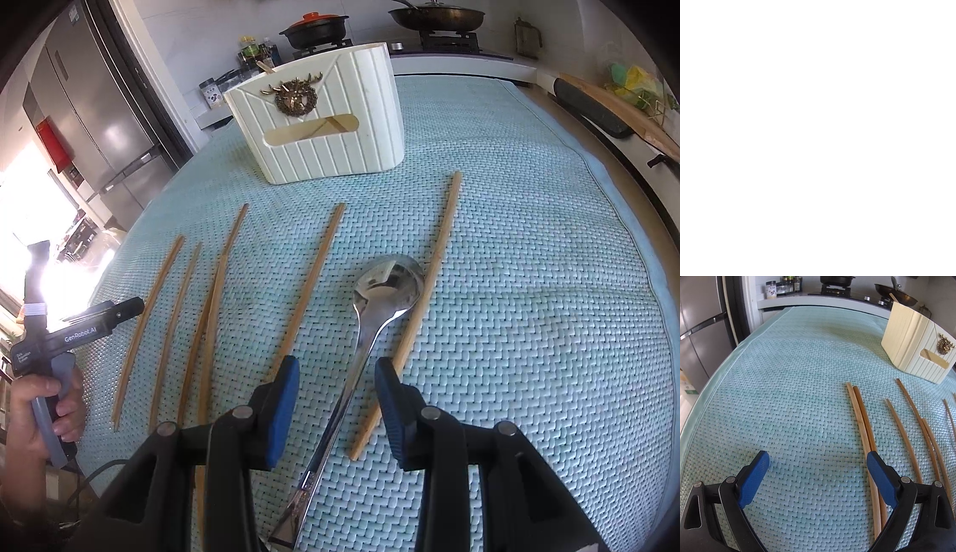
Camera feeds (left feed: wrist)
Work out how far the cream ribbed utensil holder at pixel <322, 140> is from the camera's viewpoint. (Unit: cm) around 21.3 cm
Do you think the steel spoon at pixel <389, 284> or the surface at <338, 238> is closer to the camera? the steel spoon at pixel <389, 284>
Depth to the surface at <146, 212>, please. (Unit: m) around 0.395 m
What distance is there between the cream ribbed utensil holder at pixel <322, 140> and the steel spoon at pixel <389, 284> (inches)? around 6.1 in
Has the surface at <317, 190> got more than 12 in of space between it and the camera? no
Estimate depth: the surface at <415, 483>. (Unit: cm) around 9.7 cm
